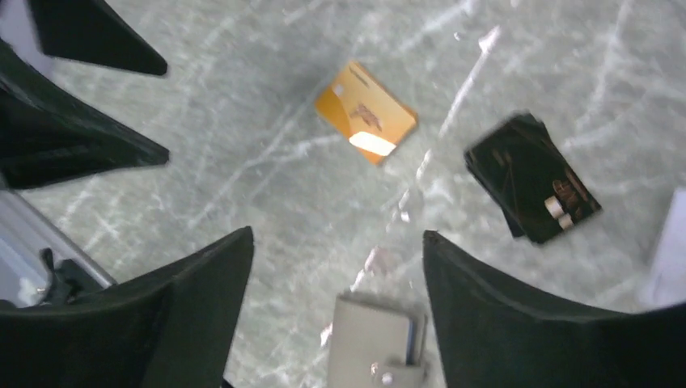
How far in the gripper's pointing direction does the taupe-grey card holder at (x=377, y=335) lie beyond the fingertips? [centimeters] -> 2.1 centimeters.
quick check: the taupe-grey card holder left or right of the tool tip -> Right.
